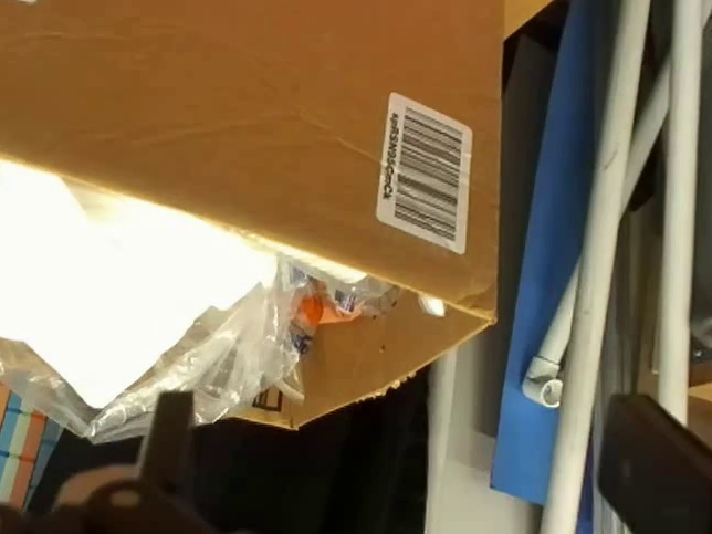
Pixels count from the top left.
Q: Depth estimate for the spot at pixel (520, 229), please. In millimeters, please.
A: 1344
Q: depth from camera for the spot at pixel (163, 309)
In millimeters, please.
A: 466
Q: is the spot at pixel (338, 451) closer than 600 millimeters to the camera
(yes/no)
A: No.
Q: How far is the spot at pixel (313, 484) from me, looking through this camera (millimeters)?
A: 763
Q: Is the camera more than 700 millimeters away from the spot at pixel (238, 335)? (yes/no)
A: No.
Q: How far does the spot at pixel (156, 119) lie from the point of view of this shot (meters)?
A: 0.345
